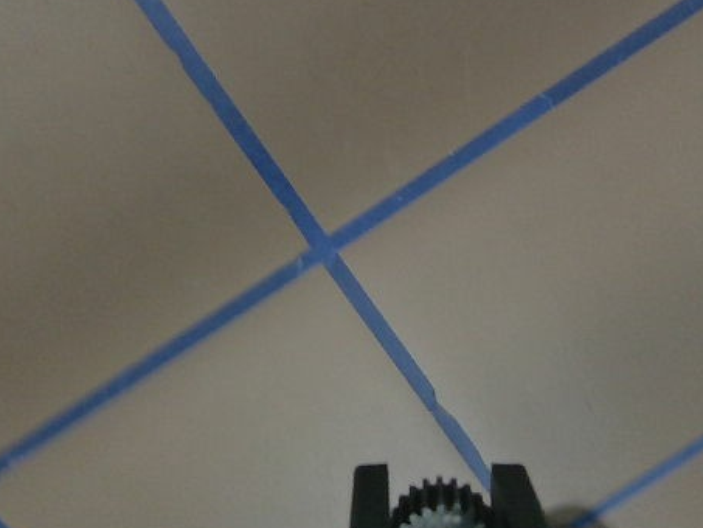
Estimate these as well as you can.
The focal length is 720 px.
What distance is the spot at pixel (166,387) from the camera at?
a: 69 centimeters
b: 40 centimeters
b
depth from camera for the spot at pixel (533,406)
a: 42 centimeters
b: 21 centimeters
a
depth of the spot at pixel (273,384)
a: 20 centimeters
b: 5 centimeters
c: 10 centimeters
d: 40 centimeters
d
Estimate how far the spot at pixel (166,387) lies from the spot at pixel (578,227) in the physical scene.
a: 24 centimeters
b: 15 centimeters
a
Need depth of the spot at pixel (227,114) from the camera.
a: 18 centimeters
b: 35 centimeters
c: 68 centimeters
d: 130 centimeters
b
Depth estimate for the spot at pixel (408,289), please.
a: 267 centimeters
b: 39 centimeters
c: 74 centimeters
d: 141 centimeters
b
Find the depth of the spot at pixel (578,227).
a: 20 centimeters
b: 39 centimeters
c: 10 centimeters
b
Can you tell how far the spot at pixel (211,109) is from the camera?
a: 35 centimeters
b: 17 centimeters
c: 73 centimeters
a
